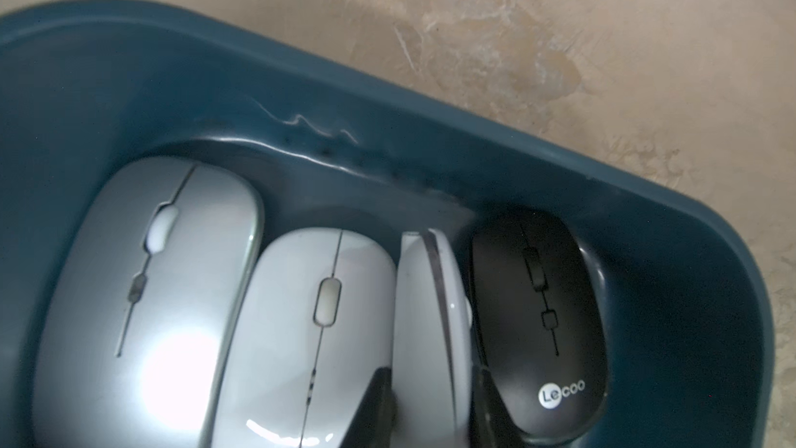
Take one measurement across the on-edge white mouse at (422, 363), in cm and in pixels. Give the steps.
True size: about 2.1 cm
Opposite edges: (392, 363), (471, 365)
Apparent size = sqrt((471 - 392)^2 + (365 - 363)^2) = 79 px
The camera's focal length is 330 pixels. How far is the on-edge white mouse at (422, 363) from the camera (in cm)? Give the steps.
Distance from the camera = focal length * true size / apparent size = 330 * 2.1 / 79 = 8.8 cm
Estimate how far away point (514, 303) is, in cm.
13.5
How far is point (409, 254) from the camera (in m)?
0.094
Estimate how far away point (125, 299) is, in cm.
10.7
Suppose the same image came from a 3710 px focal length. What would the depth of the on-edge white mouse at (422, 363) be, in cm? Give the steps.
Distance from the camera = focal length * true size / apparent size = 3710 * 2.1 / 79 = 98.6 cm
